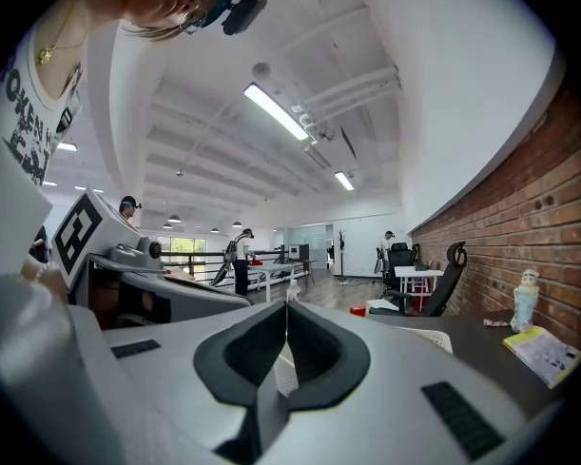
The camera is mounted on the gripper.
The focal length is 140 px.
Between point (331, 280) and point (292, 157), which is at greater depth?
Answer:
point (331, 280)
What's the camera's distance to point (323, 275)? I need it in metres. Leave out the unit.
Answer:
5.35
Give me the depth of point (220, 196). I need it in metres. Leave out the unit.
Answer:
5.36
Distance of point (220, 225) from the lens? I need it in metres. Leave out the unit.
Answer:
5.38
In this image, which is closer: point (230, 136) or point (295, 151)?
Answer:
point (230, 136)
